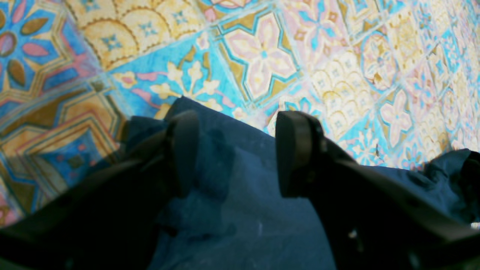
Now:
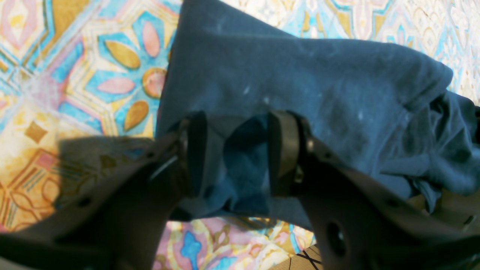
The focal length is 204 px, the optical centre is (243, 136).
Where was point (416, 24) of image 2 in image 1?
[424, 145]
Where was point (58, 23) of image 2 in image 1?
[273, 91]
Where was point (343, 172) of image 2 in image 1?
on the gripper
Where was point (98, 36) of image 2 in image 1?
[285, 101]
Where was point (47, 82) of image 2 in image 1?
[260, 114]
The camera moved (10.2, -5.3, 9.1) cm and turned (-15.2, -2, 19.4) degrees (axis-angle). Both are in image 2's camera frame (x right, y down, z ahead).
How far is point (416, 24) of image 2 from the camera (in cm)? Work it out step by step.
Match in image 1: (424, 145)
Lens distortion: small
Corrected for the turn = (424, 145) rotated by (15.2, 2, -19.4) degrees = (432, 21)
Parallax in x = 432 - 416 = 16 px
Pixels from centre = 432 - 243 = 189 px
Depth = (focal length * move right - pixels from centre * move ahead) / parallax = (204 * 10.2 - 189 * 9.1) / 16 = (2080.8 - 1719.9) / 16 = 360.9 / 16 = 22.6 cm
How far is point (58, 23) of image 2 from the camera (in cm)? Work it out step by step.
Match in image 1: (273, 91)
Lens distortion: small
Corrected for the turn = (273, 91) rotated by (15.2, 2, -19.4) degrees = (255, 20)
Parallax in x = 255 - 58 = 197 px
Pixels from centre = 255 - 243 = 12 px
Depth = (focal length * move right - pixels from centre * move ahead) / parallax = (204 * 10.2 - 12 * 9.1) / 197 = (2080.8 - 109.2) / 197 = 1971.6 / 197 = 10.0 cm
